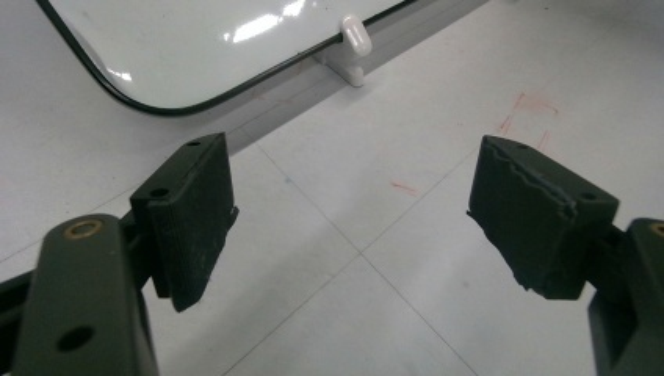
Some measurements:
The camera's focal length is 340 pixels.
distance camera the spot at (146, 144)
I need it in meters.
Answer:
Maybe 0.171 meters.
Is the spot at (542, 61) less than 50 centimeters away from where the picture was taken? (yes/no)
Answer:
yes
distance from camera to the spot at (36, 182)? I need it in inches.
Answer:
About 6.1 inches.
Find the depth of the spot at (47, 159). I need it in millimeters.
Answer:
I'd estimate 163 millimeters.
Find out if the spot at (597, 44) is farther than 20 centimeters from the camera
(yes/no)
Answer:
yes
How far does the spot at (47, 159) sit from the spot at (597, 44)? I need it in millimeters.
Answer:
Straight line: 357 millimeters.
